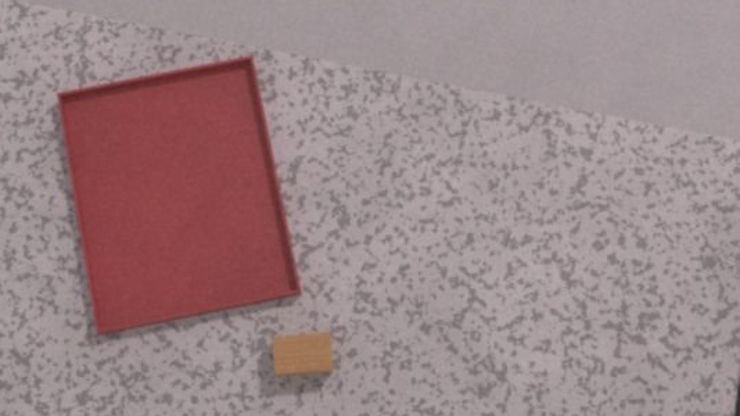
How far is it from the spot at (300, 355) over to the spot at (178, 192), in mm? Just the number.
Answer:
133
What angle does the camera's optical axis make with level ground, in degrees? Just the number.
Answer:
76
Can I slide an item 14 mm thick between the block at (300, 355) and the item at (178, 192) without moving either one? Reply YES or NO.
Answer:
YES.
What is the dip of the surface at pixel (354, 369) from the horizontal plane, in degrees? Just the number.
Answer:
0
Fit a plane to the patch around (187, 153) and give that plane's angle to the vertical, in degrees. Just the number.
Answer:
90
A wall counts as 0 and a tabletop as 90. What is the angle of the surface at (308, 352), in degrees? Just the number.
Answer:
90
